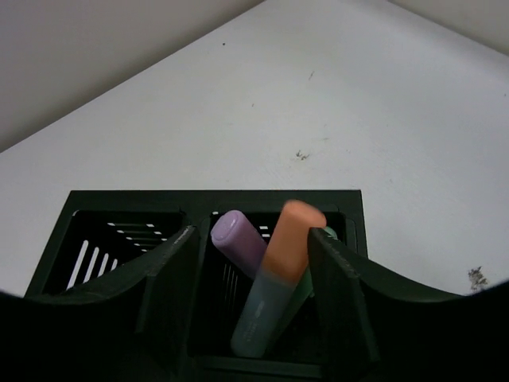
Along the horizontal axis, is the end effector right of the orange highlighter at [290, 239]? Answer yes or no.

No.

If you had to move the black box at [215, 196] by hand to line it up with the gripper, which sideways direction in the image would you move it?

Right.

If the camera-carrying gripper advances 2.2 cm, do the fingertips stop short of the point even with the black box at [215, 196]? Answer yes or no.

Yes.

